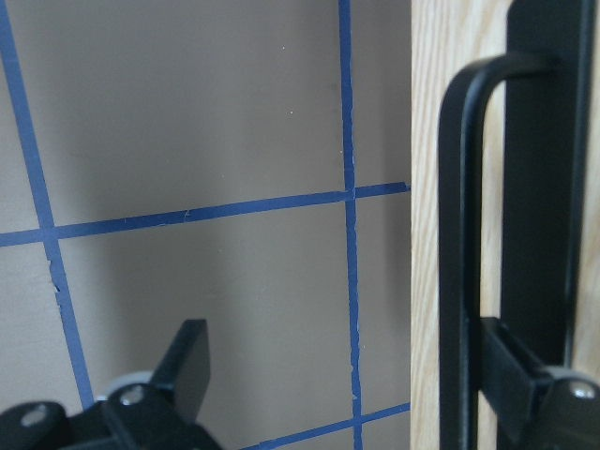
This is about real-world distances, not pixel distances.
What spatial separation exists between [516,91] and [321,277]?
0.269m

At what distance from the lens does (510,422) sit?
11.6cm

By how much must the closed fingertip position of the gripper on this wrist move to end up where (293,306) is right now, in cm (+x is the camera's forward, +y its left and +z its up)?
(22.9, 2.4, -3.4)

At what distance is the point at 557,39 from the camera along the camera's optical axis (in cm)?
12.7

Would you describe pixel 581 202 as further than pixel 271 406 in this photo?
No

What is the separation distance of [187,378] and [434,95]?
148mm

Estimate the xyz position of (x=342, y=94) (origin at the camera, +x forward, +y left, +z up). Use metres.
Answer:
(0.353, -0.028, 0.104)

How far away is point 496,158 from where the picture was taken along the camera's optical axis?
6.21 inches

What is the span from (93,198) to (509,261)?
0.930 feet

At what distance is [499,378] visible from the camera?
124 mm

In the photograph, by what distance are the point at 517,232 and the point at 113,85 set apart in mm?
278

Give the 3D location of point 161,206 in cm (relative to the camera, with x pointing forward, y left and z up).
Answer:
(33.5, 11.1, 1.3)

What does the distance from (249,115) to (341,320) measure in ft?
0.658

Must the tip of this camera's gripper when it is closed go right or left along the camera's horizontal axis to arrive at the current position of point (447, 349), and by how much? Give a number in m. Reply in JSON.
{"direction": "right", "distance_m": 0.033}

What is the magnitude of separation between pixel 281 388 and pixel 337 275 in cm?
11.9

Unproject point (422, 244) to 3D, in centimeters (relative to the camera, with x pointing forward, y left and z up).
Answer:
(21.0, -5.5, -1.0)

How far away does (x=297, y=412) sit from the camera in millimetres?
418

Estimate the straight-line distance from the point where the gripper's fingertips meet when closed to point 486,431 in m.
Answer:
0.067

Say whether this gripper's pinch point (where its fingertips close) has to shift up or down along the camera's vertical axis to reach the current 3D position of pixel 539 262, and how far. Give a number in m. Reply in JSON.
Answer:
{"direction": "up", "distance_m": 0.026}

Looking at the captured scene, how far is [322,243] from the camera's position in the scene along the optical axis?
381 millimetres

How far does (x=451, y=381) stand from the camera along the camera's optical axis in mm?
139

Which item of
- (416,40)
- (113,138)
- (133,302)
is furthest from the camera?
(133,302)

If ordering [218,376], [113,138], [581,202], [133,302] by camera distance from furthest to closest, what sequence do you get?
[218,376]
[133,302]
[113,138]
[581,202]

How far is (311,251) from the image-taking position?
38.0cm

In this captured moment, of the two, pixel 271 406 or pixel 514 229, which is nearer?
pixel 514 229

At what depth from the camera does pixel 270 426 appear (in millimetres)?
413

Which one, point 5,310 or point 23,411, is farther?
point 5,310
